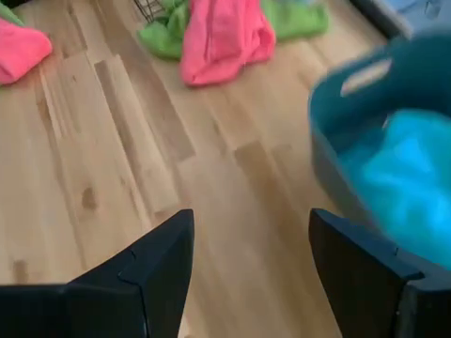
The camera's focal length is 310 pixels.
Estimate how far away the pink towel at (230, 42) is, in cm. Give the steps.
Actual span ≈ 13.4 cm
Opposite edges: (183, 42), (274, 42)
Span in the image = 274 - 183 = 91 px
Distance from the camera = focal length * actual span / span in the image = 310 * 13.4 / 91 = 45.6 cm
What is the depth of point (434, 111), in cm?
35.5
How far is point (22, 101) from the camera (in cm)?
47.9
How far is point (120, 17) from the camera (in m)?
0.528
